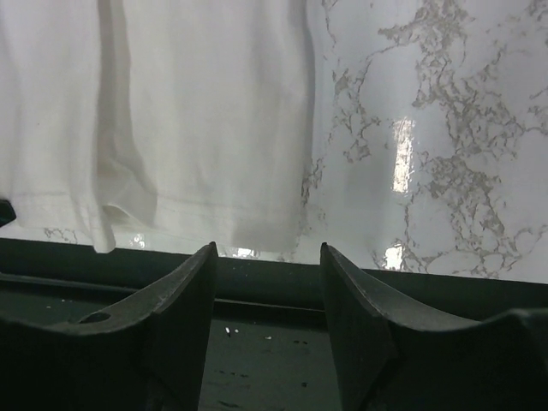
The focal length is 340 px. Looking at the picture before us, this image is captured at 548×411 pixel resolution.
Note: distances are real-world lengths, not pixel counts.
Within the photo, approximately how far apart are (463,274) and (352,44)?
0.399 feet

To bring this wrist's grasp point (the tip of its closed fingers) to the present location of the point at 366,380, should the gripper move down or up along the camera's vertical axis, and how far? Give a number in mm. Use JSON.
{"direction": "down", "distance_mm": 21}

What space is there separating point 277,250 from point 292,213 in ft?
0.075

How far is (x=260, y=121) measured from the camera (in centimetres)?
16.5

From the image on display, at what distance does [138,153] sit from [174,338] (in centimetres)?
12.9

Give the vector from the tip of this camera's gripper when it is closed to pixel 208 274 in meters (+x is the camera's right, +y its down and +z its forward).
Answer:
(-0.022, 0.005, -0.022)

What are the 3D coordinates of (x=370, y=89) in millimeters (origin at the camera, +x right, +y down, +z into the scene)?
(44, -53, 151)

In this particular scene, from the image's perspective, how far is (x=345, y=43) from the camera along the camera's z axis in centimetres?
14.8

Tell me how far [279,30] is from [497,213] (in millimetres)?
131

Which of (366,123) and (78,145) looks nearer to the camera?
(366,123)

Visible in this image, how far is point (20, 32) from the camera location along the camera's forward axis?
18.1cm

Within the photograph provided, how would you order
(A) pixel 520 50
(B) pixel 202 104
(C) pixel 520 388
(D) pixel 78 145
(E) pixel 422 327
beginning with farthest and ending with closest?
(D) pixel 78 145 → (B) pixel 202 104 → (A) pixel 520 50 → (E) pixel 422 327 → (C) pixel 520 388

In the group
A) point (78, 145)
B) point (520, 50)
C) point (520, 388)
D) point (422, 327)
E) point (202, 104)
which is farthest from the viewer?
point (78, 145)

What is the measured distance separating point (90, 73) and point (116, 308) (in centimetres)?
15.0

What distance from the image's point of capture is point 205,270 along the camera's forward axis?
0.122 m

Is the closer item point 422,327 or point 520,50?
point 422,327

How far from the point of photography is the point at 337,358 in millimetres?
113

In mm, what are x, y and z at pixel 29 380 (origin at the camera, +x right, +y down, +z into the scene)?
(-29, 21, 40)

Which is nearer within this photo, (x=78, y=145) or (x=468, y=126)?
(x=468, y=126)

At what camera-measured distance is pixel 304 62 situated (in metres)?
0.154

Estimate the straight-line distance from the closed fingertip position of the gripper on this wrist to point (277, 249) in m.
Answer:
0.034

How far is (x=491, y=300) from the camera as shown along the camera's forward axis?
16.4cm

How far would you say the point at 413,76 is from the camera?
5.73 inches

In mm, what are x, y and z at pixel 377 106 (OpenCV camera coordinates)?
(48, -45, 152)

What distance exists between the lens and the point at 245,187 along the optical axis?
17.7 centimetres

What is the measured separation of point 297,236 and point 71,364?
13.7cm

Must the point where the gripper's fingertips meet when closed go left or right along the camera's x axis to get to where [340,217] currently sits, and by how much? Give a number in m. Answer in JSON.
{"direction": "right", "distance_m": 0.036}
